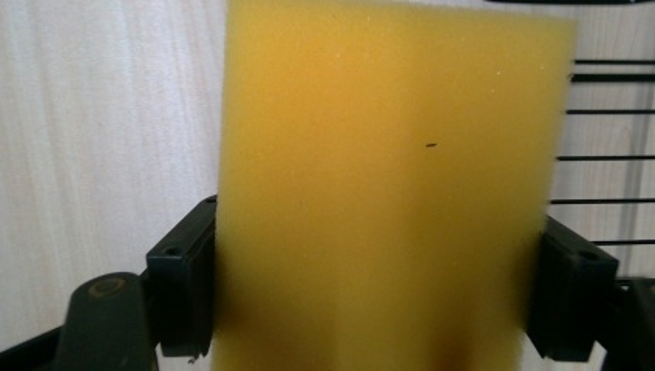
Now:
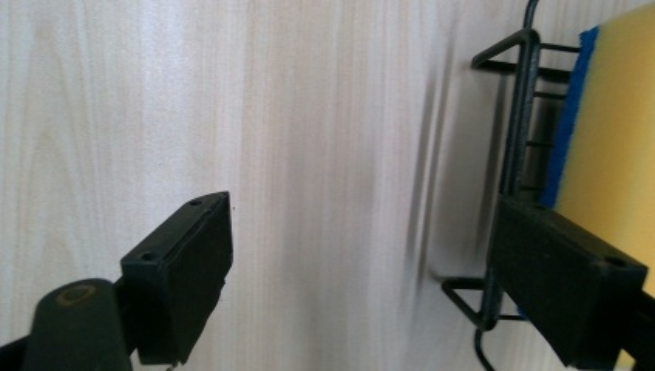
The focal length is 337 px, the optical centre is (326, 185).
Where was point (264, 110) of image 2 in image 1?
[73, 150]
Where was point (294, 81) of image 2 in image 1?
[96, 119]
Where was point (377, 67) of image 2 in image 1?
[176, 95]
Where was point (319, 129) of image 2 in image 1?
[129, 162]
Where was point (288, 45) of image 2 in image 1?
[83, 86]
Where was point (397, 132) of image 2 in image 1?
[208, 156]
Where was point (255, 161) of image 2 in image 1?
[74, 199]
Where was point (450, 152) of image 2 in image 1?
hidden
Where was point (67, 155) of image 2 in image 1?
out of view
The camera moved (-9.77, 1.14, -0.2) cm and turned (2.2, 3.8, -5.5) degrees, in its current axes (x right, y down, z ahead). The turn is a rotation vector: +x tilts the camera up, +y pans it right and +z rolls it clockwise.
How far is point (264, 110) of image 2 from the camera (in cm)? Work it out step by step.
Same point in image 1: (73, 150)
Lens distortion: small
With the camera's turn undone = (73, 150) rotated by (-2.2, -3.8, 5.5) degrees = (42, 135)
Parallax in x = 42 - 264 = -222 px
Pixels from centre = 42 - 326 = -284 px
Depth = (focal length * move right - pixels from centre * move ahead) / parallax = (337 * (-9.77) - (-284) * (-0.2)) / (-222) = (-3292.49 - 56.8) / (-222) = -3349.29 / (-222) = 15.1 cm
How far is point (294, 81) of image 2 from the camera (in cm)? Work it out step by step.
Same point in image 1: (96, 119)
Lens distortion: small
With the camera's turn undone = (96, 119) rotated by (-2.2, -3.8, 5.5) degrees = (71, 106)
Parallax in x = 71 - 294 = -223 px
Pixels from centre = 71 - 326 = -255 px
Depth = (focal length * move right - pixels from centre * move ahead) / parallax = (337 * (-9.77) - (-255) * (-0.2)) / (-223) = (-3292.49 - 51) / (-223) = -3343.49 / (-223) = 15.0 cm
